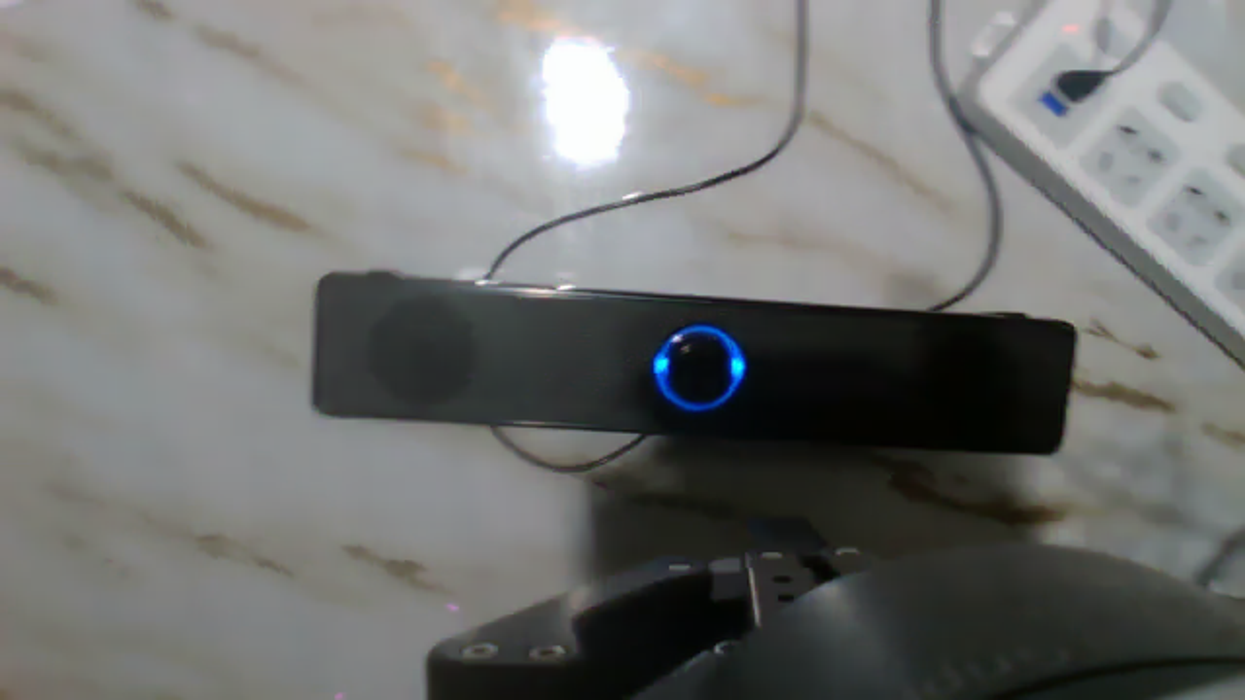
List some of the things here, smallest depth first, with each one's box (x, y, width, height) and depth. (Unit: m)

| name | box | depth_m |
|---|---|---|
| black soundbar speaker | [313, 272, 763, 181] | 0.366 |
| black USB plug | [1052, 70, 61, 33] | 0.385 |
| black cable | [1054, 0, 119, 103] | 0.385 |
| white power strip | [959, 0, 286, 366] | 0.397 |

